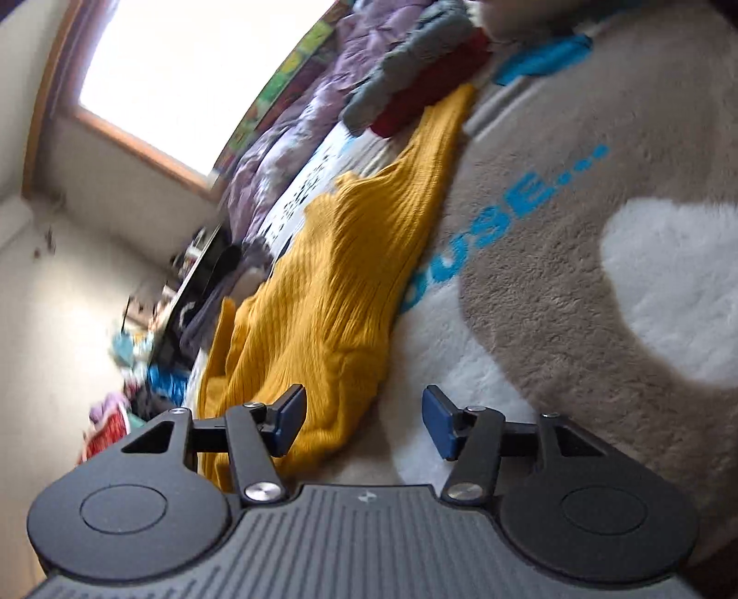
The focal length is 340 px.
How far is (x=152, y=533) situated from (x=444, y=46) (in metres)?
0.443

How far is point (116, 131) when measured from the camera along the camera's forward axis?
1621 mm

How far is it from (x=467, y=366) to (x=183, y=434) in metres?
0.119

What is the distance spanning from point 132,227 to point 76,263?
53.0 centimetres

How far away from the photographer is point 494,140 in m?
0.212

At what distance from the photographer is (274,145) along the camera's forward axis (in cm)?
155.6

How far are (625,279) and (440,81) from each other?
1.203ft

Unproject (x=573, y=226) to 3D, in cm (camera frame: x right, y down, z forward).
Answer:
(9.3, -3.8, 12.9)

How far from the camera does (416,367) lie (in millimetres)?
178

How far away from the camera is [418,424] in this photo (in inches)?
6.20

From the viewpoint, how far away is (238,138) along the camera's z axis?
67.60 inches

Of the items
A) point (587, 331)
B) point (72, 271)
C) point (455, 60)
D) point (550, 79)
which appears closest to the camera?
point (587, 331)

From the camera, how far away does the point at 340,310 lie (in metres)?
0.193

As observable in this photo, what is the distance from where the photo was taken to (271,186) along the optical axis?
152.8 centimetres

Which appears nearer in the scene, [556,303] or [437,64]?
[556,303]

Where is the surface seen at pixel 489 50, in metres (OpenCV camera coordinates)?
(0.153, -0.321, 0.311)

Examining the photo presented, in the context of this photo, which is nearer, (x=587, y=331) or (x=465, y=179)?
(x=587, y=331)

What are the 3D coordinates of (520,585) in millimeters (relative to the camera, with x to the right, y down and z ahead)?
(22, 38, 33)

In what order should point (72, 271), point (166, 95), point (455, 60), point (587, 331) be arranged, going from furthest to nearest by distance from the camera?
point (72, 271) > point (166, 95) > point (455, 60) > point (587, 331)

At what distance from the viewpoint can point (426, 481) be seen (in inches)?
5.40

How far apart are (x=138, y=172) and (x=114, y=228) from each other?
59.1cm

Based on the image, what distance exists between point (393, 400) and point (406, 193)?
0.506 ft

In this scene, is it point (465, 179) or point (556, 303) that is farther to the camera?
point (465, 179)
